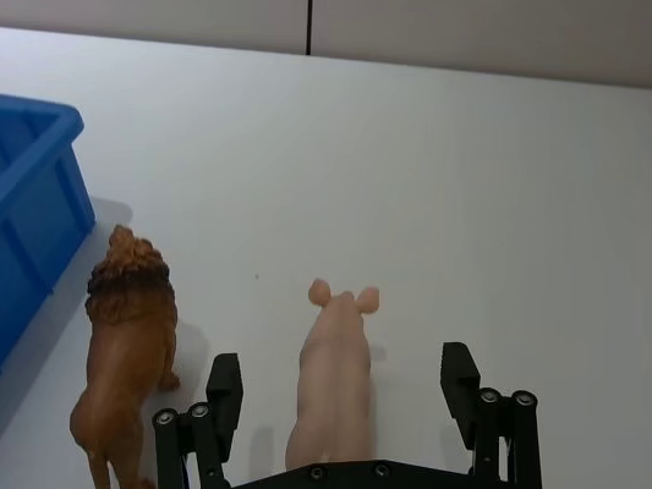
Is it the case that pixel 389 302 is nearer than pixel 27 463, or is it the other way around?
pixel 27 463

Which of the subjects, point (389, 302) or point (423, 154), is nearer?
point (389, 302)

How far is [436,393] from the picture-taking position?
22.7 centimetres

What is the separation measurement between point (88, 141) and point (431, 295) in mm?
270

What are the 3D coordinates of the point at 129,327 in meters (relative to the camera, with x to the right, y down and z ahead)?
(-0.073, 0.031, 0.179)

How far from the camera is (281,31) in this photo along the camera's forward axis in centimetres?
46.5

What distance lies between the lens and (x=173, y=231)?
0.957 feet

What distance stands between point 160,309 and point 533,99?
38.5cm

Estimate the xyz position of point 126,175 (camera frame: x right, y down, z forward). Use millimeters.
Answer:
(-136, -47, 327)

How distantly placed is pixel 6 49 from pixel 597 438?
0.55 metres

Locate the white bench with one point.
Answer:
(524,193)

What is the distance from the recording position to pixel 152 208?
0.31 metres

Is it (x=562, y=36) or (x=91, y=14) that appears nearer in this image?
(x=562, y=36)

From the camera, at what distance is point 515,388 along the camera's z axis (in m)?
0.23

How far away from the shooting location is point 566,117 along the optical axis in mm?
411

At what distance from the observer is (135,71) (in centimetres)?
43.1

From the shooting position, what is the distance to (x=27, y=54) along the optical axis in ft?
1.45

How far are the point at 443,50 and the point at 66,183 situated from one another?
362 mm
